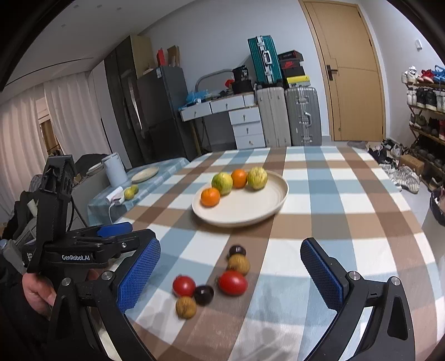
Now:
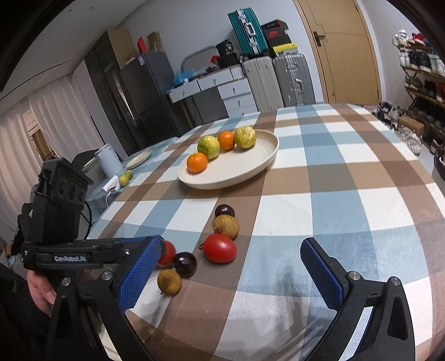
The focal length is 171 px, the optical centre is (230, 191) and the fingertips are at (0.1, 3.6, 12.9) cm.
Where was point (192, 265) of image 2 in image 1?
[210, 296]
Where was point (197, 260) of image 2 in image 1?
[214, 292]
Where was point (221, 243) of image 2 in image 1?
[234, 279]
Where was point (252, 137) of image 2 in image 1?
[264, 180]
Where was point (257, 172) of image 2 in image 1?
[268, 216]
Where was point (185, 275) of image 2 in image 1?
[202, 303]
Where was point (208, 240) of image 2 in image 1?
[223, 275]
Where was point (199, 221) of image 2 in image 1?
[212, 255]
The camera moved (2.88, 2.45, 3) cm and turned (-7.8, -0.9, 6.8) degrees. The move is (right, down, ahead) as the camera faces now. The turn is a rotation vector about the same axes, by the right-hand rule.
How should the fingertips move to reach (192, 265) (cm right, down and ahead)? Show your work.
Same point in image 1: (210, 296)
Lens distortion: too large to triangulate
Estimated depth: about 15.7 cm
Right of the camera: about -3.8 cm
Down from the camera: about 7.3 cm
Offset = (right, down, depth) - fingertips = (-3.8, 7.3, 15.7) - (0.1, 3.6, 12.9) = (-3.9, 3.7, 2.8) cm
Between the fingers? no
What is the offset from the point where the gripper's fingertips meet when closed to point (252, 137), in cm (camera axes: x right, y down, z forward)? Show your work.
Same point in image 1: (264, 180)
Lens distortion: too large to triangulate
Estimated depth: about 33.0 cm
Right of the camera: about 4.5 cm
Down from the camera: about -10.9 cm
Offset = (right, down, depth) - fingertips = (4.5, -10.9, 33.0) - (0.1, 3.6, 12.9) = (4.4, -14.5, 20.1) cm
Between the fingers? no
